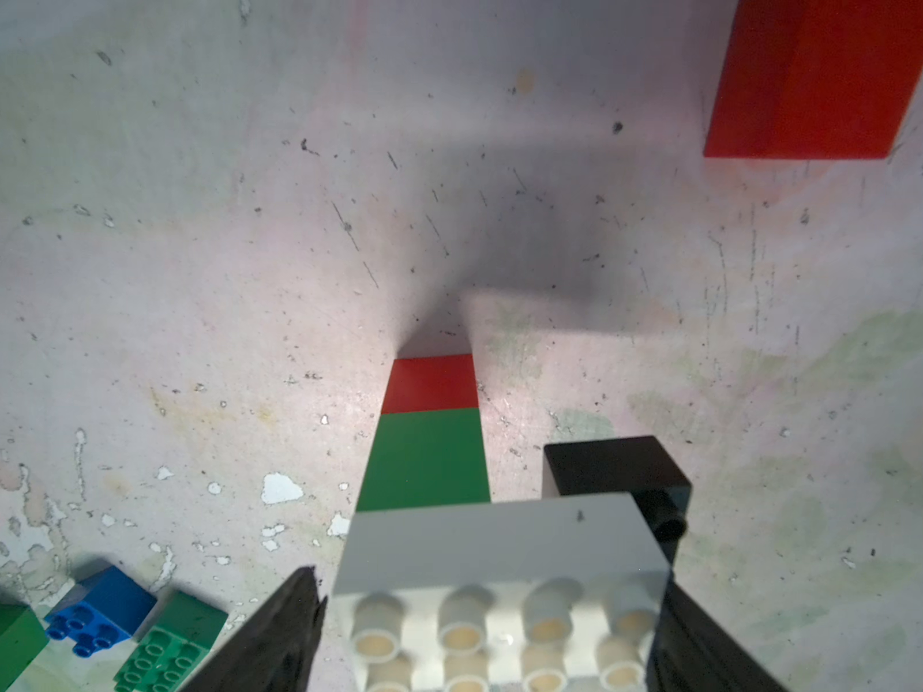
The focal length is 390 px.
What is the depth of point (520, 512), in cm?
7.9
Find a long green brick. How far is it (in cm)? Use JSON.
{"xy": [177, 642], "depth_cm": 21.0}
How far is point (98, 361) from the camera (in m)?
0.163
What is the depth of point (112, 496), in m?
0.193
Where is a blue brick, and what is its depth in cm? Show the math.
Pixel: (100, 611)
Edges: (68, 591), (129, 638)
Apparent span = sqrt((129 - 68)^2 + (638 - 591)^2) = 77 px
Actual span ≈ 4.1 cm
Distance = focal length * actual span / apparent span = 390 * 4.1 / 77 = 20.8 cm
